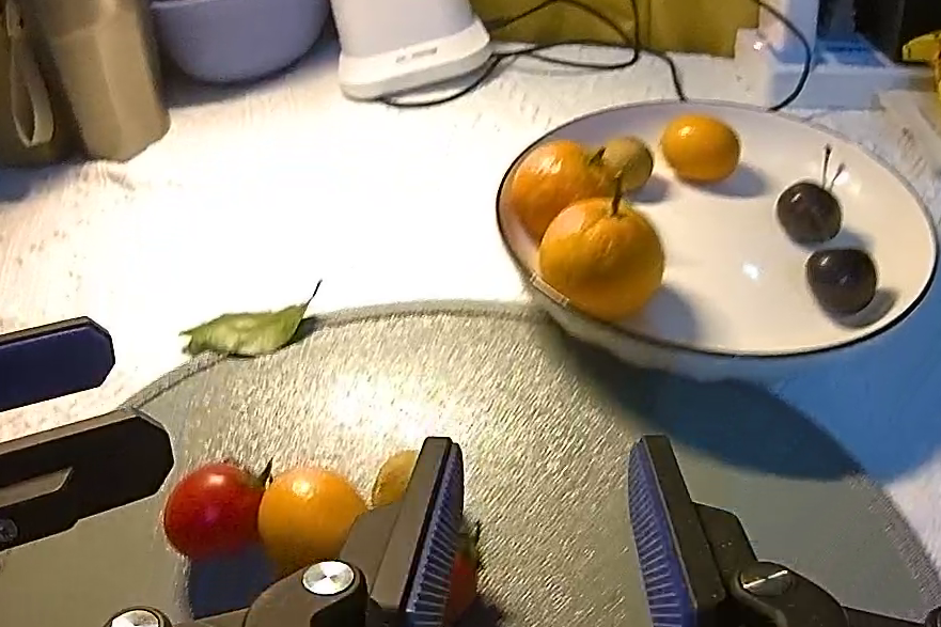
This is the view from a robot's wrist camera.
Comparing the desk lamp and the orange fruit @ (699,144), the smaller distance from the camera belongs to the orange fruit.
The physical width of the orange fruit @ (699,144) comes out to 3.7 centimetres.
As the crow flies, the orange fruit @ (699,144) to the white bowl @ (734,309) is 8.9 centimetres.
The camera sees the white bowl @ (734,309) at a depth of 23.9 centimetres.
